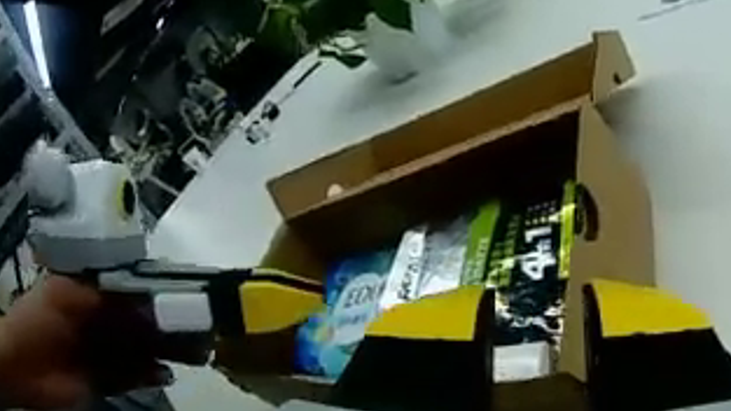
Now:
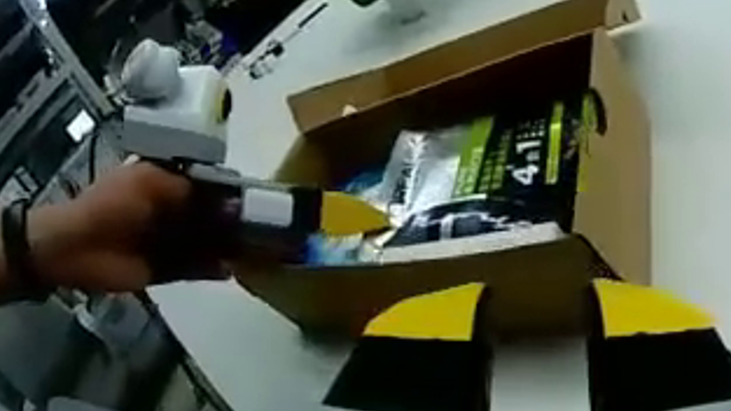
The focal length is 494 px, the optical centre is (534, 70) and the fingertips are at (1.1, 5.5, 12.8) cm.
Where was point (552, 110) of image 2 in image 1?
[562, 190]
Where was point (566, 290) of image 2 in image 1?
out of view
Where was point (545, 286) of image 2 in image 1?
[543, 408]
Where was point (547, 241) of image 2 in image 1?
[530, 375]
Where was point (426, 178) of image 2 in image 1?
[432, 273]
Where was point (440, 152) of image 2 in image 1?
[445, 244]
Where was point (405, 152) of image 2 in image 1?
[411, 246]
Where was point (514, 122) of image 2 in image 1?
[523, 206]
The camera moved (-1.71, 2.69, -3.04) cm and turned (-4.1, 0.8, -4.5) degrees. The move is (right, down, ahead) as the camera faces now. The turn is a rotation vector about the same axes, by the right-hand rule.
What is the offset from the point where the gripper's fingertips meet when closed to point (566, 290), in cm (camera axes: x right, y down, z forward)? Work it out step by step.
Match in image 1: out of view, so can't triangulate
Depth ≈ 21.2 cm
Right of the camera ≈ 1.5 cm
Down from the camera ≈ 10.2 cm
From the fingertips = (right, down, depth) − fingertips = (1.5, 10.2, 21.2) − (1.1, 5.5, 12.8) = (0.4, 4.7, 8.4) cm
If I closed now, would that point be between the fingertips? no
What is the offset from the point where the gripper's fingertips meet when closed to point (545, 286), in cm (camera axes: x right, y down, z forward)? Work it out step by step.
Match in image 1: (543, 408)
Lens distortion: too large to triangulate
Depth ≈ 21.2 cm
Right of the camera ≈ 0.5 cm
Down from the camera ≈ 9.9 cm
From the fingertips = (right, down, depth) − fingertips = (0.5, 9.9, 21.2) − (1.1, 5.5, 12.8) = (-0.6, 4.4, 8.4) cm
If I closed now, would that point be between the fingertips? no
